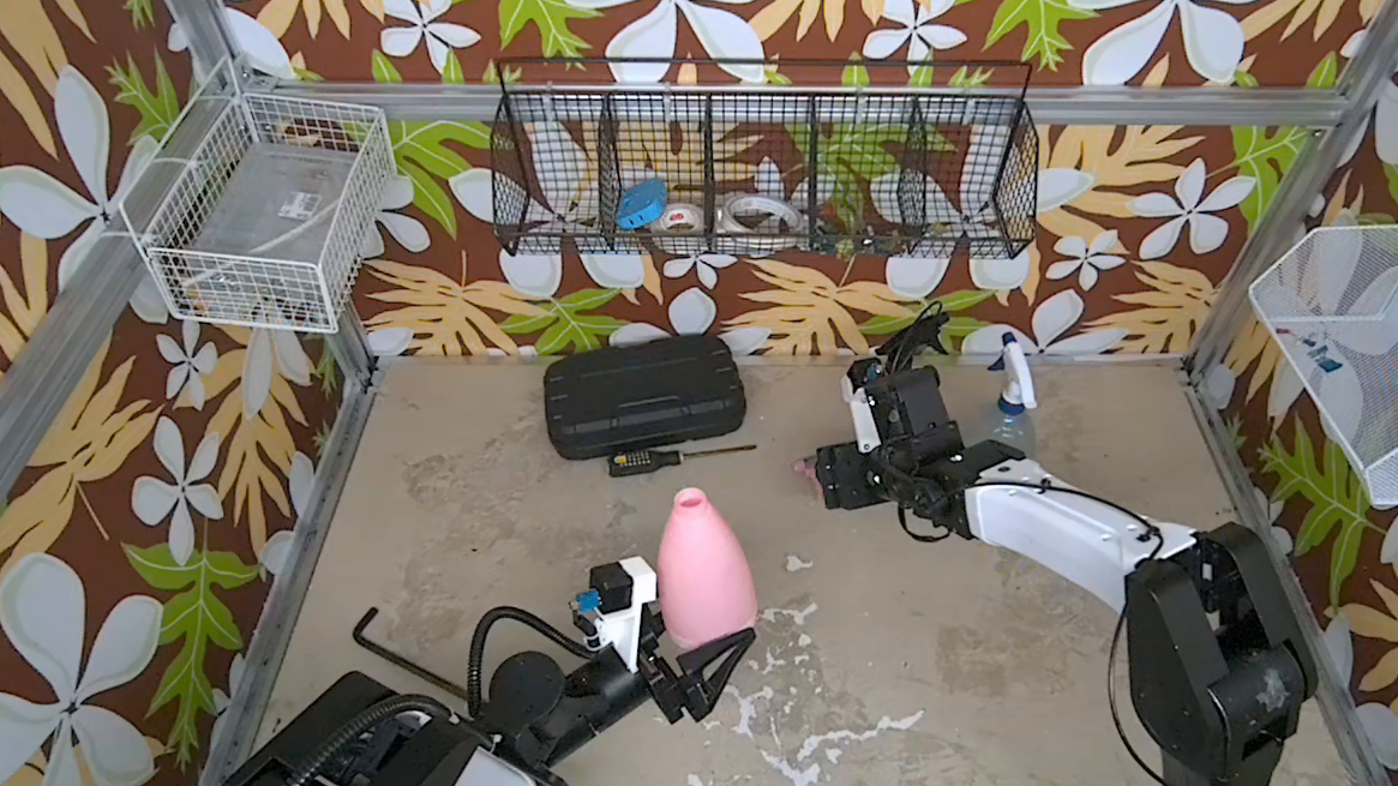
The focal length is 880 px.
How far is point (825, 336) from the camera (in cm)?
124.8
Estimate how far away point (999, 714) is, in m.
0.920
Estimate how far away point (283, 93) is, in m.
0.935
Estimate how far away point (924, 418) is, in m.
0.772
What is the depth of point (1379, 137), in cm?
93.9
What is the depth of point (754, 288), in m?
1.182
